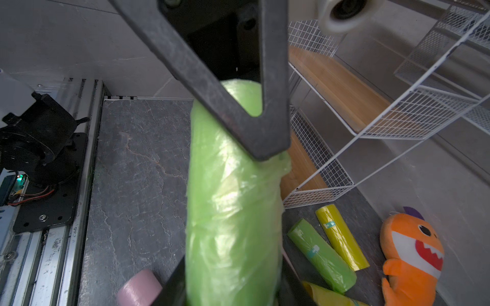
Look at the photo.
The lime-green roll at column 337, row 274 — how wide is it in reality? Around 4.9cm.
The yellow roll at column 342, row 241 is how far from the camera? Around 37.8cm.
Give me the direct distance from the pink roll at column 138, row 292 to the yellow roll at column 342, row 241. Around 39.5cm.
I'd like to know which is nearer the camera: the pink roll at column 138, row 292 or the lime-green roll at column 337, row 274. The pink roll.
